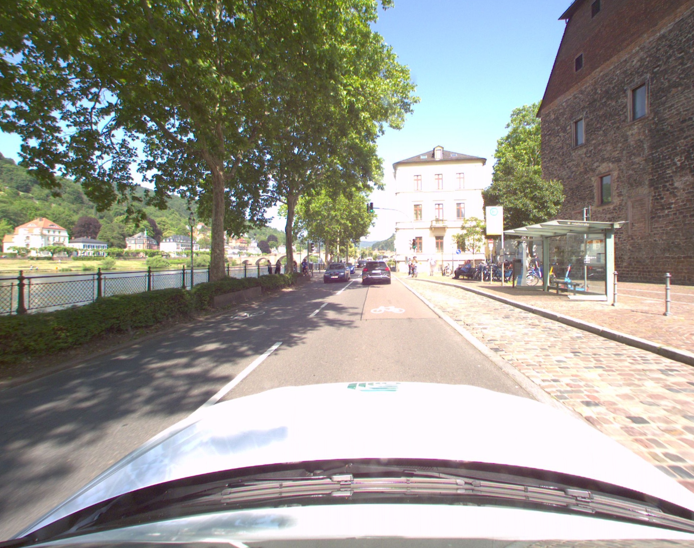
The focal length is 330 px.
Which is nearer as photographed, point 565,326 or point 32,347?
point 32,347

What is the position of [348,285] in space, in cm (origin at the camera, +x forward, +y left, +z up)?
(2030, -15, -69)

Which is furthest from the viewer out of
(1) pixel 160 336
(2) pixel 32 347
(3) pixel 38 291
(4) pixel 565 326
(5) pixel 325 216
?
(5) pixel 325 216

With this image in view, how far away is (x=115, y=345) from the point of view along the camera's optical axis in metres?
7.23

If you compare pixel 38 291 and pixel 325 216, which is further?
pixel 325 216

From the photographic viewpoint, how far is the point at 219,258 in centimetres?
1390

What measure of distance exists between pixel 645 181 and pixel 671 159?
1718mm

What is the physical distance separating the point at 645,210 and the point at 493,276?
9.24 metres

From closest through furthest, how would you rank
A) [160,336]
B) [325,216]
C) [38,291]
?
[160,336] → [38,291] → [325,216]

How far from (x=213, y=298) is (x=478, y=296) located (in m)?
9.58

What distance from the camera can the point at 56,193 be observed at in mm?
13428

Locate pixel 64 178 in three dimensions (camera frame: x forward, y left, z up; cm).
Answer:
(1396, 1126, 384)

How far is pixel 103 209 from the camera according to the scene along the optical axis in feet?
50.5

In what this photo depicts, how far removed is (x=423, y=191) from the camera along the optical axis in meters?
41.5

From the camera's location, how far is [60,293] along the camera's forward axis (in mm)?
10945

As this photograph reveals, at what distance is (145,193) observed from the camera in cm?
1608

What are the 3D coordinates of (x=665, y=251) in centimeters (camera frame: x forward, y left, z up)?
(1674, -1737, 118)

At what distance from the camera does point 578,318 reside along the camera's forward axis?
6759 millimetres

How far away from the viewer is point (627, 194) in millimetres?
18931

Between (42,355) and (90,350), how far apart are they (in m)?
0.68

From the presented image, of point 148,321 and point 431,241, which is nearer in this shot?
point 148,321

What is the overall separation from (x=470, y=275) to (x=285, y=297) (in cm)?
1186

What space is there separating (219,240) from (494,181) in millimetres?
13589
